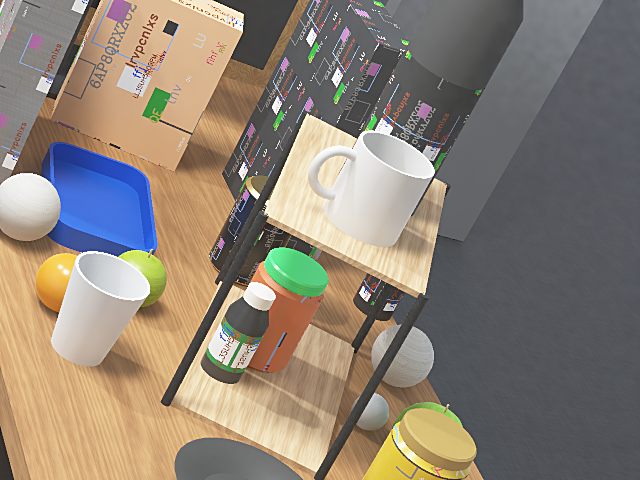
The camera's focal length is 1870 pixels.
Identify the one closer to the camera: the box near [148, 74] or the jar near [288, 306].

the jar

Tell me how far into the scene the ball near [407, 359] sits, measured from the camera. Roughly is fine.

2.0 meters

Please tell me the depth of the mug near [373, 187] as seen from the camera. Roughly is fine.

1.8 meters

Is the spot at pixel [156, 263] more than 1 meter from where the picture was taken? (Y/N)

Y

